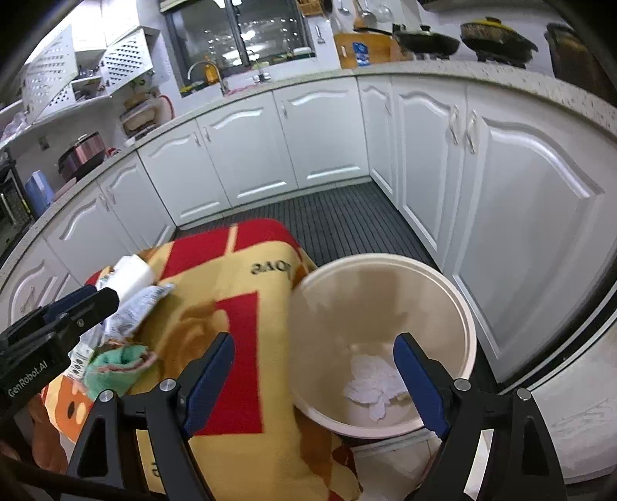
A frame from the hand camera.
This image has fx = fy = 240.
From the lens, the point at (334, 253) is about 106 cm away.
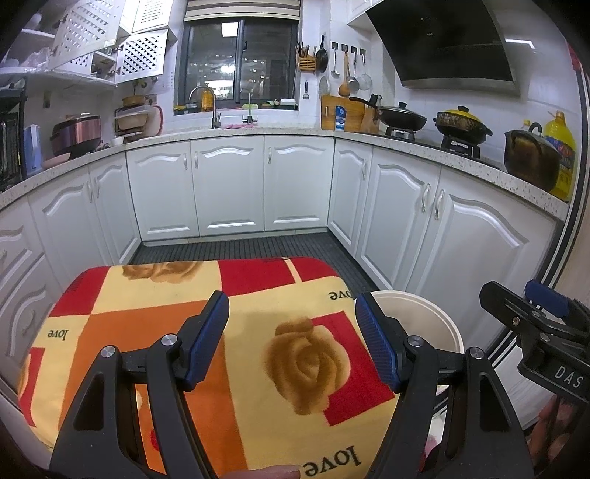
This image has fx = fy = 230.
From the lens, the point at (453, 104) is about 92 cm away.
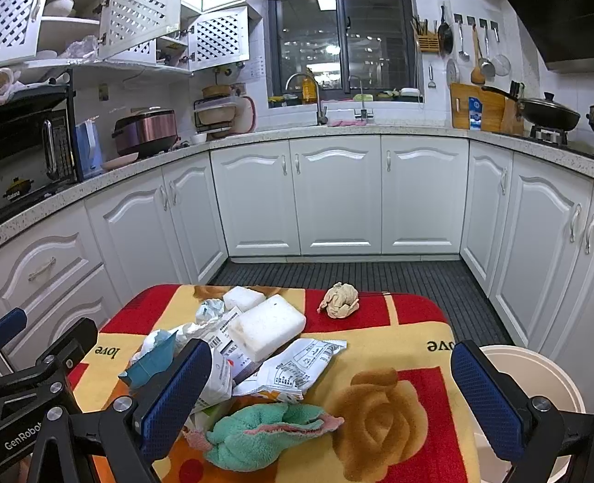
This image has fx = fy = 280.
From the lens, the point at (486, 321) is about 98 cm away.
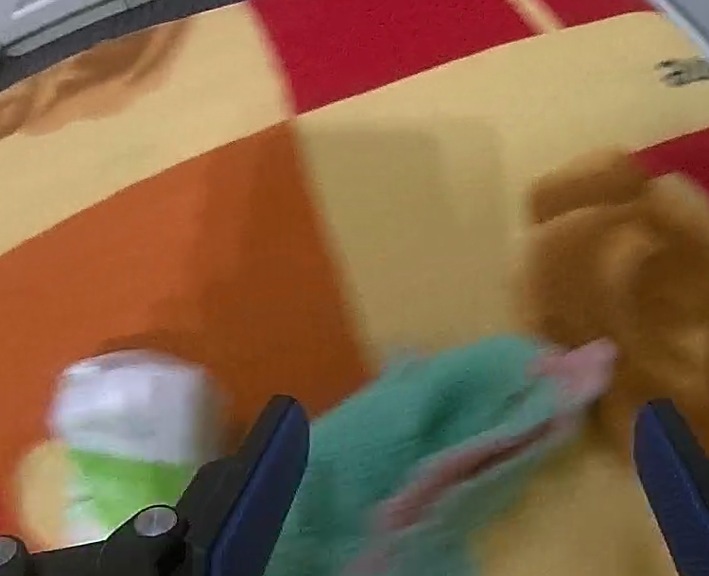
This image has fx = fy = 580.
From the lens, the point at (695, 347) is about 17 cm away.
